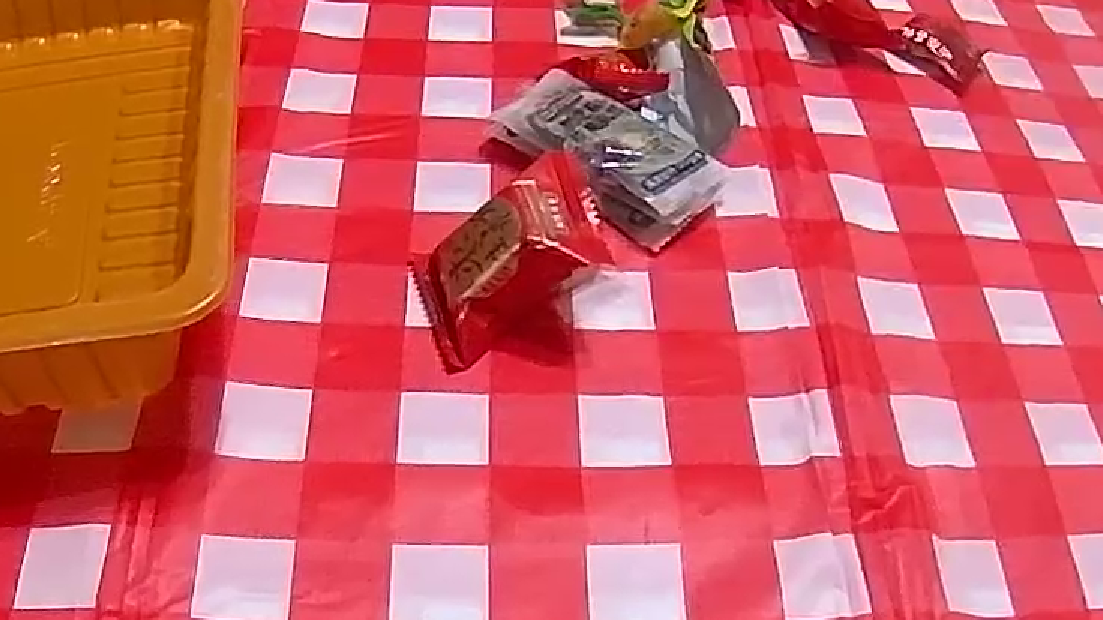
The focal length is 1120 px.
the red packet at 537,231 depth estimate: 0.35 metres
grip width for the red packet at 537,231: 0.04 metres
